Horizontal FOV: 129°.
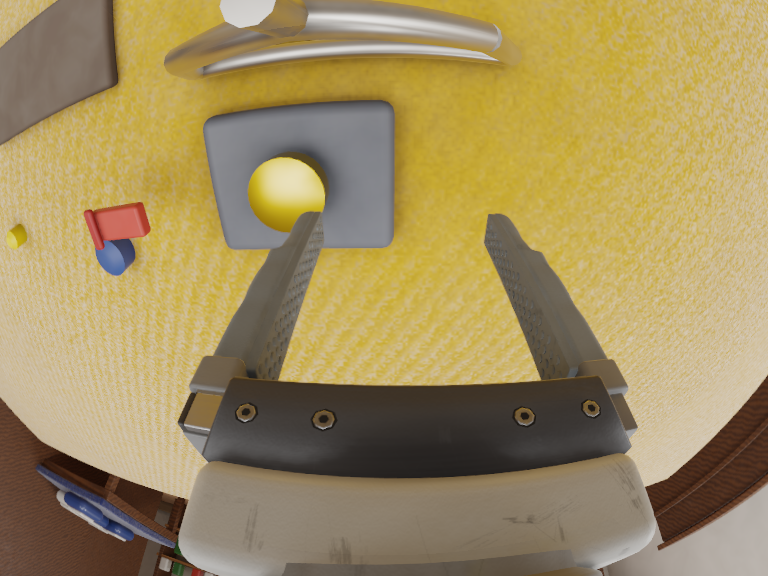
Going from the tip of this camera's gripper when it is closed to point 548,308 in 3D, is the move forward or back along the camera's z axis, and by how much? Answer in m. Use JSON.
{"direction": "back", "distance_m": 0.066}

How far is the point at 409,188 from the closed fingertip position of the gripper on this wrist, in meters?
0.115

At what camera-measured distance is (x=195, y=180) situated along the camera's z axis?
26.2cm

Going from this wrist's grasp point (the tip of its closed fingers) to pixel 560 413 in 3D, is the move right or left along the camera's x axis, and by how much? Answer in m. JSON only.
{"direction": "right", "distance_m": 0.024}

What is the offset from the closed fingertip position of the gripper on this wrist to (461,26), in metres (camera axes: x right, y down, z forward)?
(0.020, -0.073, -0.060)

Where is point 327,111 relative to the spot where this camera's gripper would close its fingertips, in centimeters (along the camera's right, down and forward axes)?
(-5.0, -9.2, 4.7)

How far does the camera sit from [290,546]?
3.8 centimetres

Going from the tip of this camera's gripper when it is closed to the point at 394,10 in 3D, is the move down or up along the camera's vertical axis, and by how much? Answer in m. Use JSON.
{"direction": "up", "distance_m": 0.066}

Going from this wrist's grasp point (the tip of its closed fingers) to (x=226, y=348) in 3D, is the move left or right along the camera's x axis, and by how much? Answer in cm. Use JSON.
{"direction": "left", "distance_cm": 5.3}

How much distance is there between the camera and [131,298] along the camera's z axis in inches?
13.50

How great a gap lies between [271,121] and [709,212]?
45.7cm

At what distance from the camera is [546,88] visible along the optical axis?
213 mm

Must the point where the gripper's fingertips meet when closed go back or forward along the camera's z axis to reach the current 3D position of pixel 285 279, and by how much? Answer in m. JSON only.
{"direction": "back", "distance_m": 0.052}

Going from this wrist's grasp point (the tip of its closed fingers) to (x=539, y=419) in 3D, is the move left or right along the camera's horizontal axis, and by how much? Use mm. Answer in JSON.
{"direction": "right", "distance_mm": 19}

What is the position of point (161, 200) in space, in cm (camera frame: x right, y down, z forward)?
(-21.4, -8.4, 27.2)

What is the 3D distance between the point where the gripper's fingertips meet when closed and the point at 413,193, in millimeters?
117

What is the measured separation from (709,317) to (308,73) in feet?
1.974

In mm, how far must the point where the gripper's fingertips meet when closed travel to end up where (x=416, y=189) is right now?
116

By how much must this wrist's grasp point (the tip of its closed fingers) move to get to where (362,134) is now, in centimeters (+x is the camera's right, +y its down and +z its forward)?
(-2.5, -7.7, 5.6)

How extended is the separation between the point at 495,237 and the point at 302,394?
0.116 metres
